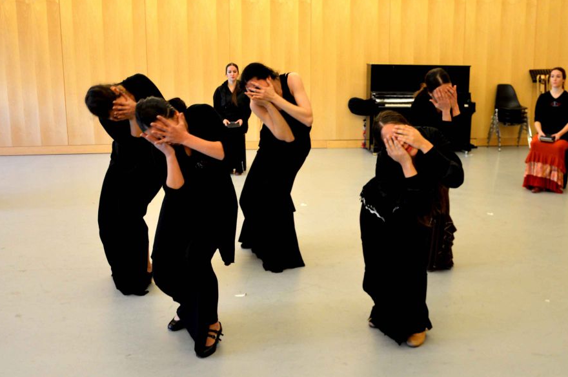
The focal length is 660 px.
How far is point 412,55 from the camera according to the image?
10.4 m

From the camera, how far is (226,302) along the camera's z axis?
161 inches

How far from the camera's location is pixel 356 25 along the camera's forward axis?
33.7 ft

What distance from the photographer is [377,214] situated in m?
3.22

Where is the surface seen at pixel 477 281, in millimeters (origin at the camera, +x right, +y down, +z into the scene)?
(1303, 625, 4367)

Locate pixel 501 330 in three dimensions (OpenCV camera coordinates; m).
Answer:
(1.20, 0.79, 3.58)

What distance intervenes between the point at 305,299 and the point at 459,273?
3.86ft

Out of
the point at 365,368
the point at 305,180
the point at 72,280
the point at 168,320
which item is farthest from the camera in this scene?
the point at 305,180

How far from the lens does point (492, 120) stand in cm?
1074

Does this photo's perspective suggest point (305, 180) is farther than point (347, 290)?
Yes

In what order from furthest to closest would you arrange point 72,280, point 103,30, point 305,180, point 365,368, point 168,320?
point 103,30
point 305,180
point 72,280
point 168,320
point 365,368

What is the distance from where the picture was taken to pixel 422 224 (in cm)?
320

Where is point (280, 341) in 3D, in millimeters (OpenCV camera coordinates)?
(-17, 812, 3510)

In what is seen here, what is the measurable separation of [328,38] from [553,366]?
7832 millimetres

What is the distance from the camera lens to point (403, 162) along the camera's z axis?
3.03 m

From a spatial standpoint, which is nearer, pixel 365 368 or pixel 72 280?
pixel 365 368

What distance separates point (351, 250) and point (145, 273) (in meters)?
1.63

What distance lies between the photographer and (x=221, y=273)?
4.61 metres

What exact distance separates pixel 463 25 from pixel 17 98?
694cm

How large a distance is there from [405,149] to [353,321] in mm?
1176

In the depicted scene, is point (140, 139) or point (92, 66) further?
point (92, 66)

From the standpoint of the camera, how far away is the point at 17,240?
5511 mm

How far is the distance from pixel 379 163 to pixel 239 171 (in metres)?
5.34
